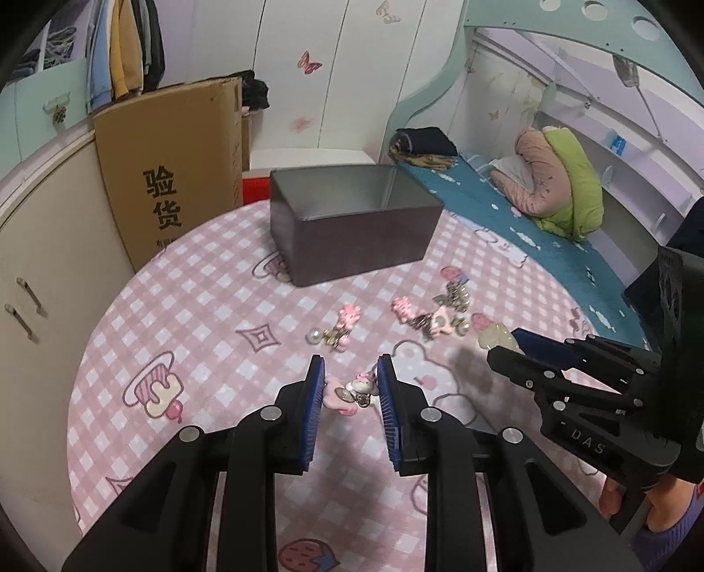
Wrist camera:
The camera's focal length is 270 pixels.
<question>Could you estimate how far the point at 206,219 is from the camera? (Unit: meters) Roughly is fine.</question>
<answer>Approximately 0.77 meters</answer>
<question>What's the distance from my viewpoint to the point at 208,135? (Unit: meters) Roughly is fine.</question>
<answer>Approximately 0.57 meters</answer>
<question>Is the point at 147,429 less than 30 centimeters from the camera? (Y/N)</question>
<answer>Y</answer>
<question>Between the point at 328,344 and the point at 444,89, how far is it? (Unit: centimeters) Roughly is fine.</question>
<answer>Approximately 168 centimeters</answer>
